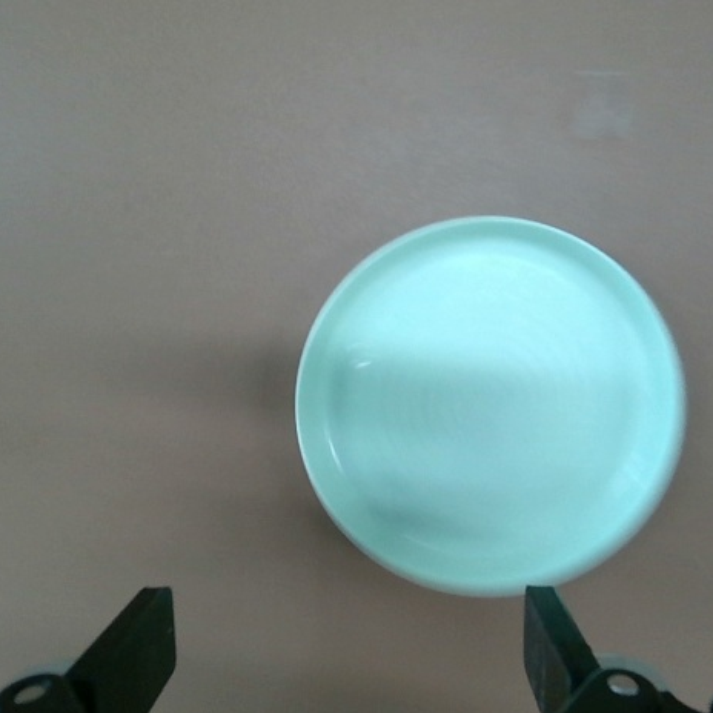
depth of the green plate
Tell me briefly. About 0.298 m.
Judging by the image, how wide do you think the green plate is? Tell me briefly. Somewhere near 0.186 m.
